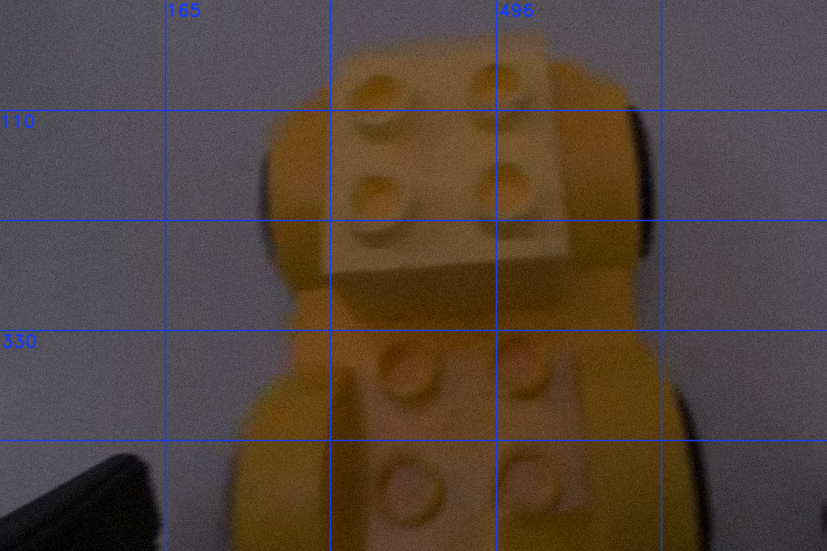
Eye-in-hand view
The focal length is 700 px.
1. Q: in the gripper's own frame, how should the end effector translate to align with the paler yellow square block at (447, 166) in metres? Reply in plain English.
Depth aside, aligning with the paler yellow square block at (447, 166) needs a move of 0.006m to the left and 0.040m up.
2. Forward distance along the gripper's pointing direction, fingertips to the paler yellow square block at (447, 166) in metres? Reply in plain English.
To be level with the paler yellow square block at (447, 166), the gripper must still advance 0.019m.
